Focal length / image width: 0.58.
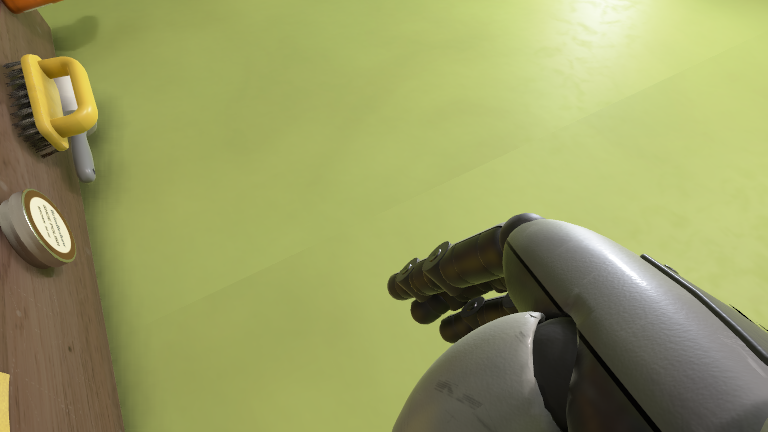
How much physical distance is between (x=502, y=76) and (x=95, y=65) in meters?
0.706

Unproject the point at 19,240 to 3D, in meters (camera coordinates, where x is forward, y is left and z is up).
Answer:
(0.415, 0.331, -0.022)

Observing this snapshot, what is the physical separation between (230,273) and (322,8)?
0.563m

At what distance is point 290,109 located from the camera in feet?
2.351

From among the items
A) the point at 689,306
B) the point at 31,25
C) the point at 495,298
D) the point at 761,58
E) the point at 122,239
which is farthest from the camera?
the point at 31,25

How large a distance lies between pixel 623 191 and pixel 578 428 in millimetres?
605

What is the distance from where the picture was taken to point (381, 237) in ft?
1.888

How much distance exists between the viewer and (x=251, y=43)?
819 millimetres

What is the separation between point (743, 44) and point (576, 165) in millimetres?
401

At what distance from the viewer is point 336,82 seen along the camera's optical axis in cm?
74.6

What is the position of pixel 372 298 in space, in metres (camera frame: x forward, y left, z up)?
(0.530, 0.013, -0.096)

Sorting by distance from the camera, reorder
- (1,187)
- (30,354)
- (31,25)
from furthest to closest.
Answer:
(31,25), (1,187), (30,354)

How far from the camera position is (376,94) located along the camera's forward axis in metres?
0.725

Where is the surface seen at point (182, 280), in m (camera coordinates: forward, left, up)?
(0.557, 0.246, -0.079)

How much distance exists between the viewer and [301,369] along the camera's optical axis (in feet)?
1.603

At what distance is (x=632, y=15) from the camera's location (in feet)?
2.627

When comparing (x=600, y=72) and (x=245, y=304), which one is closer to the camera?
(x=245, y=304)

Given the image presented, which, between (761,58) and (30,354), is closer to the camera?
(30,354)

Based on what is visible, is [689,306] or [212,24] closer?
[689,306]

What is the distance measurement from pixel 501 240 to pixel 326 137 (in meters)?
0.584

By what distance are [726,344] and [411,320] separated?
18.33 inches

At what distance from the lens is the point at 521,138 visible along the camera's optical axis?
655 mm

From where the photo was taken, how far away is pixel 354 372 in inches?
19.04
